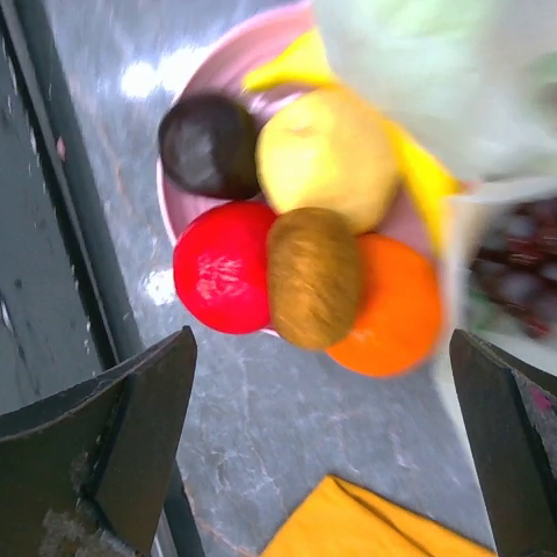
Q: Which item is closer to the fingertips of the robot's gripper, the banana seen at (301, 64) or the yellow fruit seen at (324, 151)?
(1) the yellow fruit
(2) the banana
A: 1
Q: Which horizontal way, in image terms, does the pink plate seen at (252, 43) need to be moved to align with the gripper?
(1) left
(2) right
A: 2
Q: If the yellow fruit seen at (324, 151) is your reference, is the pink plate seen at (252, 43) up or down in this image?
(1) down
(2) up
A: 2
